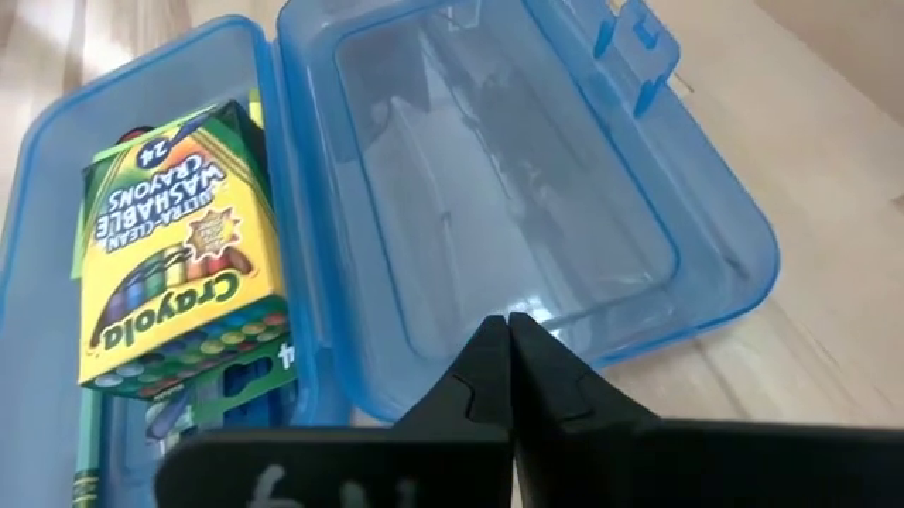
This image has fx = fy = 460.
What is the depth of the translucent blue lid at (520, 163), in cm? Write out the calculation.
Actual size ≈ 15.6 cm
Endpoints: (299, 221), (691, 119)
Size in pixels = √((691 − 299)² + (221 − 119)²) = 405 px
Distance from the camera = focal length × actual size ÷ size in pixels = 460 × 15.6 ÷ 405 = 17.7 cm
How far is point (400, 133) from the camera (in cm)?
22.2
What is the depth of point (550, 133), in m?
0.197
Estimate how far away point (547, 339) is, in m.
0.091
